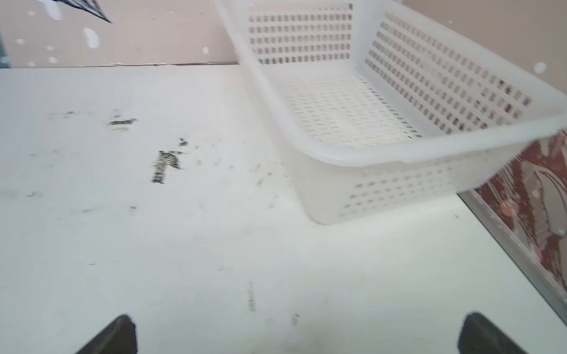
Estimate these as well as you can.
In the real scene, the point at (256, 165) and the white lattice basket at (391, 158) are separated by seventeen centimetres, point to point.
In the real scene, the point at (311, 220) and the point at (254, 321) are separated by nine centimetres, point to point.
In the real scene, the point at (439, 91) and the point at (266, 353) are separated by thirty-three centimetres, point to point.
